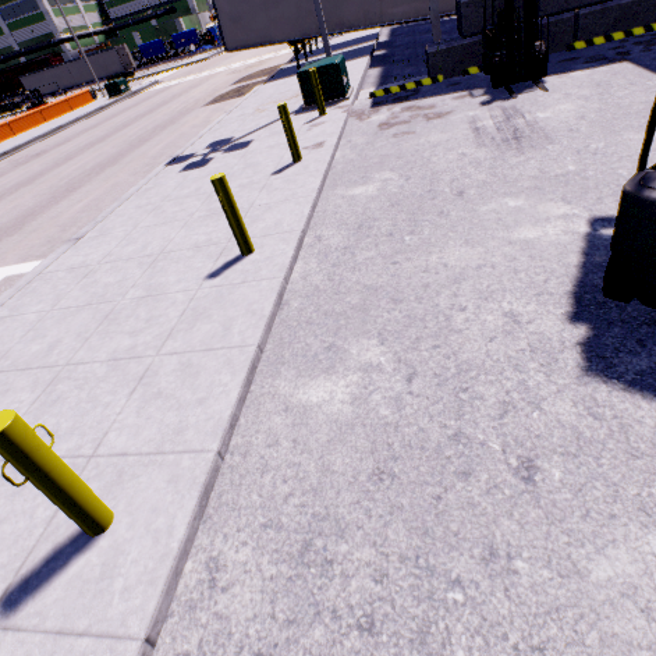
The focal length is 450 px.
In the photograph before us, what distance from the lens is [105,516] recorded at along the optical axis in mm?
3430

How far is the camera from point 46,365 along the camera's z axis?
552 centimetres

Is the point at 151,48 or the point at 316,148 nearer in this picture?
the point at 316,148

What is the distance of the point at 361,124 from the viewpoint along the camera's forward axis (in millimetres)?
11058

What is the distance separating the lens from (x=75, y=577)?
10.6ft

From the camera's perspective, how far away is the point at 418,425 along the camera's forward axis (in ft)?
11.9

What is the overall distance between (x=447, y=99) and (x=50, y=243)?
10.2 m

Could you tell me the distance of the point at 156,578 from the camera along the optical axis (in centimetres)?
306

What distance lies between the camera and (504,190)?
636 centimetres

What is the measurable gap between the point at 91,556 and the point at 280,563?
4.60ft

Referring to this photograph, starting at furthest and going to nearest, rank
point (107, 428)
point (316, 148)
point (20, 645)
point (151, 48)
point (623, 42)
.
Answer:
1. point (151, 48)
2. point (623, 42)
3. point (316, 148)
4. point (107, 428)
5. point (20, 645)

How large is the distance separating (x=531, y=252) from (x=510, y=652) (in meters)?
3.90

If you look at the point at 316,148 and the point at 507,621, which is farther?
the point at 316,148

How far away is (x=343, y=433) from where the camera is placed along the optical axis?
12.3ft

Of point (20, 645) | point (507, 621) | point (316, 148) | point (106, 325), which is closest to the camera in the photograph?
point (507, 621)

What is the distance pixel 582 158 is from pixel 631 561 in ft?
19.5

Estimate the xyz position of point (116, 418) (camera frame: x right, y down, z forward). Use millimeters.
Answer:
(-2055, 866, 4420)

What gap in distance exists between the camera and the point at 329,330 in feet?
16.0

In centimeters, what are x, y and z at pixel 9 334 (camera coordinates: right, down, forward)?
(-455, 8, 643)

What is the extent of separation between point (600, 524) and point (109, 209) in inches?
419

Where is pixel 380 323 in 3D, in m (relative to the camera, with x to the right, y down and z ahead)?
(0.56, -0.06, 4.73)

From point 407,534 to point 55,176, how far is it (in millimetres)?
18598

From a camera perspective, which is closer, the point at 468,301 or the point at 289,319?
the point at 468,301
